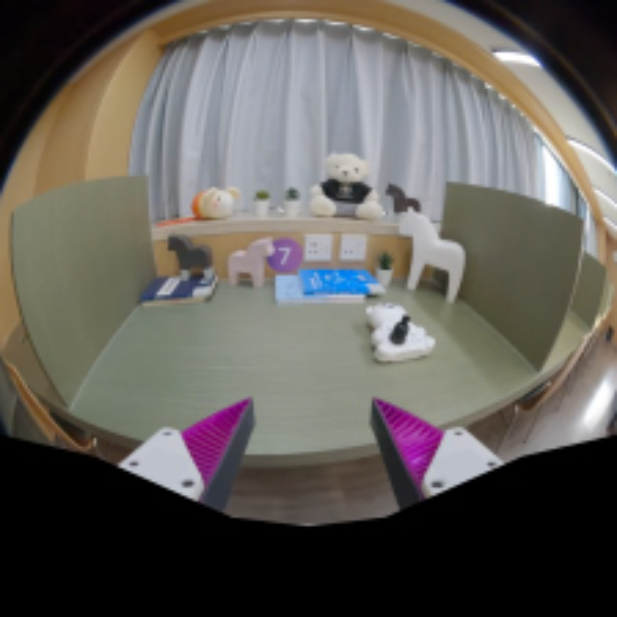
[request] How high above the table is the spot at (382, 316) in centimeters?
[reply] Its height is 5.3 cm.
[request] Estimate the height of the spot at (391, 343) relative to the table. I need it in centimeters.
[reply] Its height is 3.5 cm.
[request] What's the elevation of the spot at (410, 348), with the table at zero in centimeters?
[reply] It's 3.1 cm up.
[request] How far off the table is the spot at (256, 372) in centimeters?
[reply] It's 0.0 cm up.
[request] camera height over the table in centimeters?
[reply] It's 30.4 cm up.
